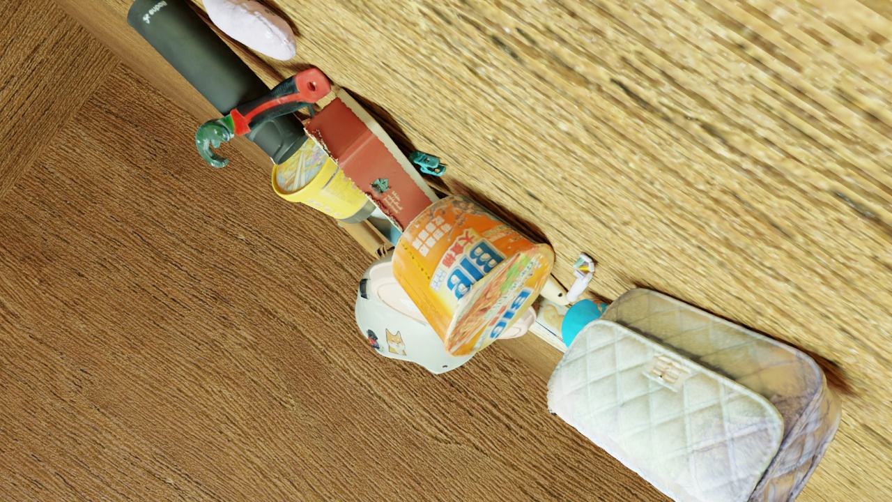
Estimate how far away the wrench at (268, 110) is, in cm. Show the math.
Opposite edges: (200, 155), (321, 71)
True size across the line of sight ≈ 17.0 cm
Size in the image = sqrt((321 - 200)^2 + (155 - 71)^2) = 147 px
Focal length ≈ 640 px
Distance from the camera = focal length * true size / size in the image = 640 * 17.0 / 147 = 74.0 cm
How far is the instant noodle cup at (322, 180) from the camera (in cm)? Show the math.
Opposite edges: (300, 146), (366, 219)
True size across the line of sight ≈ 13.3 cm
Size in the image = sqrt((366 - 300)^2 + (219 - 146)^2) = 98 px
Distance from the camera = focal length * true size / size in the image = 640 * 13.3 / 98 = 86.9 cm
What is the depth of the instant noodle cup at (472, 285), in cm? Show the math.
Opposite edges: (397, 241), (523, 314)
True size across the line of sight ≈ 15.2 cm
Size in the image = sqrt((523 - 397)^2 + (314 - 241)^2) = 146 px
Distance from the camera = focal length * true size / size in the image = 640 * 15.2 / 146 = 66.6 cm
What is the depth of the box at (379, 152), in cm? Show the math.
Opposite edges: (324, 106), (421, 212)
True size across the line of sight ≈ 15.4 cm
Size in the image = sqrt((421 - 324)^2 + (212 - 106)^2) = 144 px
Distance from the camera = focal length * true size / size in the image = 640 * 15.4 / 144 = 68.4 cm
